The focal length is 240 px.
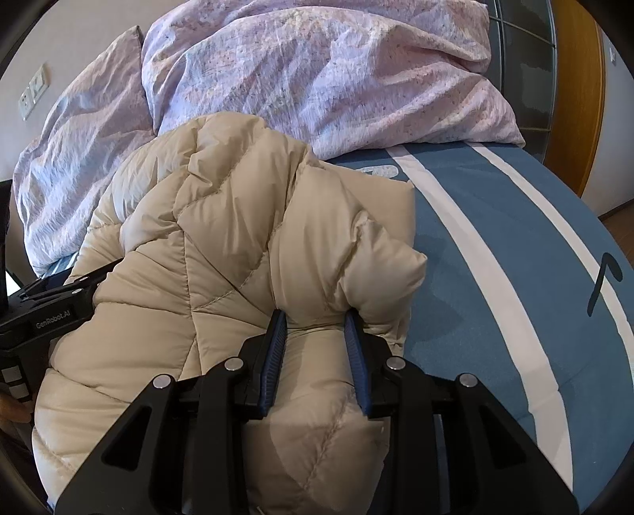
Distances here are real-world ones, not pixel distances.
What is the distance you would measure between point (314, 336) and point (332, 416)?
43 millimetres

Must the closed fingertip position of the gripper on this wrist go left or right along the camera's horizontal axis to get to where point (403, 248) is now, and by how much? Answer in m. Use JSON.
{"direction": "right", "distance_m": 0.034}

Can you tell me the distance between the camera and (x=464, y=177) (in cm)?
22.6

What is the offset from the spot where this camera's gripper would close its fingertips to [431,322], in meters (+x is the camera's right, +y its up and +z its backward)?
(0.071, -0.004, -0.007)

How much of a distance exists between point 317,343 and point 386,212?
0.07m

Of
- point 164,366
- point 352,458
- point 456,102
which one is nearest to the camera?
point 352,458

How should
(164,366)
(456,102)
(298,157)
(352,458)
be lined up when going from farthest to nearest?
(456,102), (298,157), (164,366), (352,458)

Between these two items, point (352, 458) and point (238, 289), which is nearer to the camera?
point (352, 458)

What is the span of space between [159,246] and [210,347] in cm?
5.6

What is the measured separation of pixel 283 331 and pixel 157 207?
89 millimetres

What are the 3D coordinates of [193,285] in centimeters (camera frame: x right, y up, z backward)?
(-5.8, -1.3, -10.5)

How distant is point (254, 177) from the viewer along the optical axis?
105mm

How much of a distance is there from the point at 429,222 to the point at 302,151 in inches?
5.14

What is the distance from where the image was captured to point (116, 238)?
139 mm

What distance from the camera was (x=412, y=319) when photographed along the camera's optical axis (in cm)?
14.0

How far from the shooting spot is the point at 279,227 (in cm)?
10.8

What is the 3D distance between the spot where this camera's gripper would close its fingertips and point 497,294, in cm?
12.6

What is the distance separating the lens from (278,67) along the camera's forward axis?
0.22 meters

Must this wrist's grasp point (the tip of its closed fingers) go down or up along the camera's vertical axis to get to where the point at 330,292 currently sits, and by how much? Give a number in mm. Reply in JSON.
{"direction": "up", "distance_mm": 22}

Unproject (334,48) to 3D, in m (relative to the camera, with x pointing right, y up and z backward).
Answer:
(0.021, 0.237, -0.199)

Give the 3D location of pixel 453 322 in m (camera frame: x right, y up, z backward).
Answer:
(0.087, -0.040, -0.131)

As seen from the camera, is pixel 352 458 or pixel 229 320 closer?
pixel 352 458

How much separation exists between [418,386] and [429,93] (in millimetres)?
314

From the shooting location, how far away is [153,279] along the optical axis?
10.1 centimetres

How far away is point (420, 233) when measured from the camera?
18.6 centimetres

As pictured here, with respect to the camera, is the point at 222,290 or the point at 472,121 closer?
the point at 222,290

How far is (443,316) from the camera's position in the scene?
0.14m
